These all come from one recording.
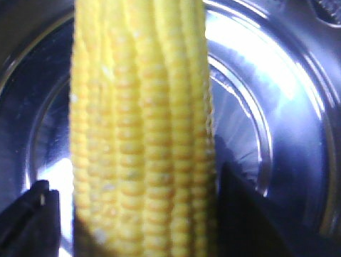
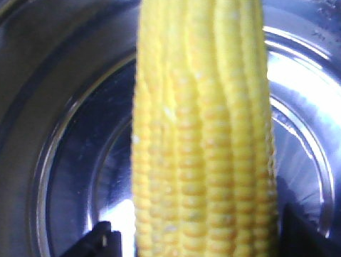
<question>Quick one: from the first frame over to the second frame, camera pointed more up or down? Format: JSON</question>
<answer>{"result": "up"}</answer>
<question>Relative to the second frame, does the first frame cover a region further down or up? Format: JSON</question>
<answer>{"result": "down"}</answer>
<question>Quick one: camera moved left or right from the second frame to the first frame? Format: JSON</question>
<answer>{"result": "right"}</answer>
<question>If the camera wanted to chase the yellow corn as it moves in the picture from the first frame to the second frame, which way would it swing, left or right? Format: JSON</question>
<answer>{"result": "right"}</answer>
